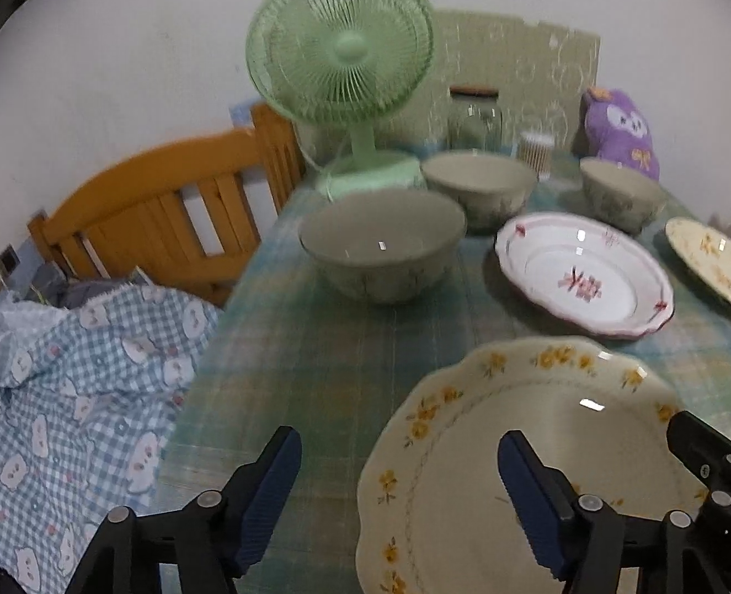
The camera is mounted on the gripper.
From the lens, the surface at [222, 403] is about 23 cm away.
Relative to the camera, the surface at [658, 501] sits at a depth of 11 cm.
The surface at [603, 89] has a depth from the camera of 42 cm.
